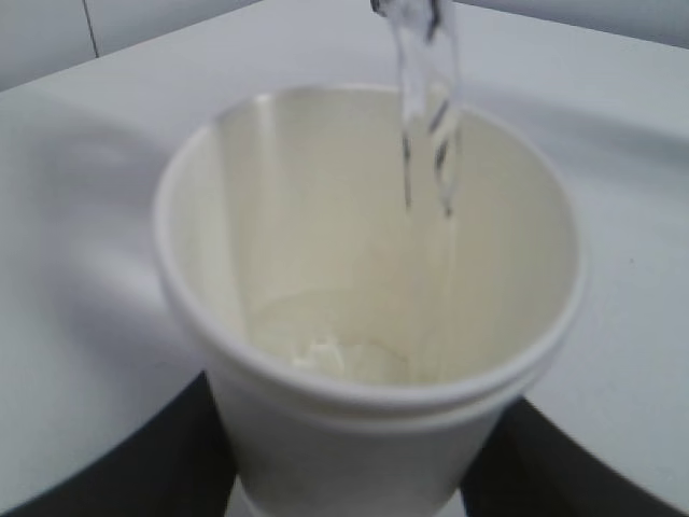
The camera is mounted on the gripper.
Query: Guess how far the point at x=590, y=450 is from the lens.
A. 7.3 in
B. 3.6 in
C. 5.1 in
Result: A
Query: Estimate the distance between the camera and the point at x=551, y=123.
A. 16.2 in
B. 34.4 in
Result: A
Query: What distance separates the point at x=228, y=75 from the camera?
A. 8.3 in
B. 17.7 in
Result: B
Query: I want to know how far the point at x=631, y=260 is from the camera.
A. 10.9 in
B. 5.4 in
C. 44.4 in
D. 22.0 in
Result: A
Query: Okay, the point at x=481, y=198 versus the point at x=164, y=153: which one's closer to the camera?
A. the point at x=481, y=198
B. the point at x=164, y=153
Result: A
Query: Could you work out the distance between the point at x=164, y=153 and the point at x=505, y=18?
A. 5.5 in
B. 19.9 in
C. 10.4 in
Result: B
